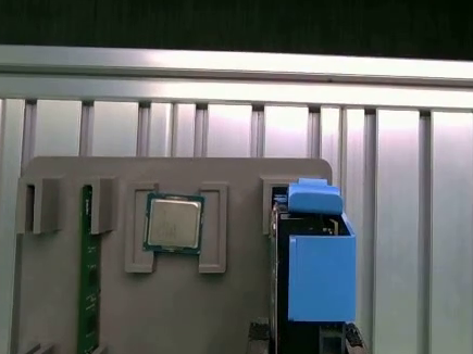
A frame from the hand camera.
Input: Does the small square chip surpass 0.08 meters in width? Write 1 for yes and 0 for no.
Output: 0
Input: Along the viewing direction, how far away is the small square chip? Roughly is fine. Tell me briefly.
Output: Somewhere near 0.27 meters.
